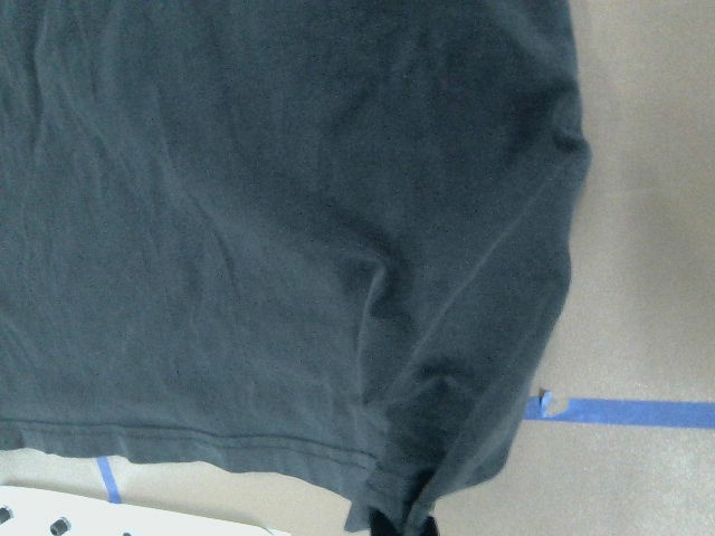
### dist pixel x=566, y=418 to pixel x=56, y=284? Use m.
The real-world distance between pixel x=566, y=418 and pixel x=56, y=284 is approximately 0.263 metres.

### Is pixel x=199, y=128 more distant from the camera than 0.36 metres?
no

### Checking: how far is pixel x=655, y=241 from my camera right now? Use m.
The range from the camera to pixel x=655, y=241 is 0.167 metres.

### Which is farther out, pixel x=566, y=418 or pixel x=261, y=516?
Ranking pixel x=566, y=418 and pixel x=261, y=516 by depth, the farther comes out as pixel x=261, y=516.

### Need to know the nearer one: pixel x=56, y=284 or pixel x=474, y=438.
Of pixel x=56, y=284 and pixel x=474, y=438, the one in front from the camera's view is pixel x=474, y=438.

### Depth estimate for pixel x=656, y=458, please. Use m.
Pixel x=656, y=458 is at a depth of 0.185 metres.

